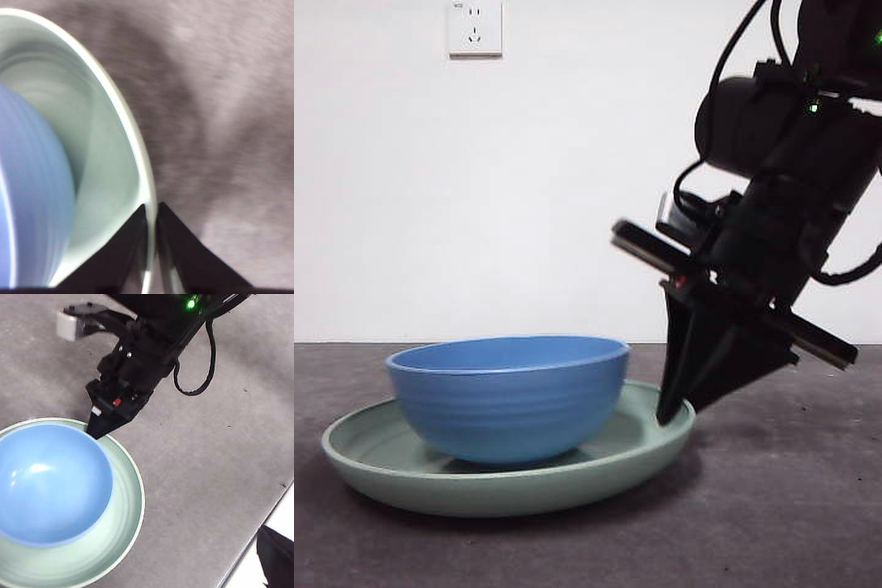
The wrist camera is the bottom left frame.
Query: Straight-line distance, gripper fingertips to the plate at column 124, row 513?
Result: 0.281 metres
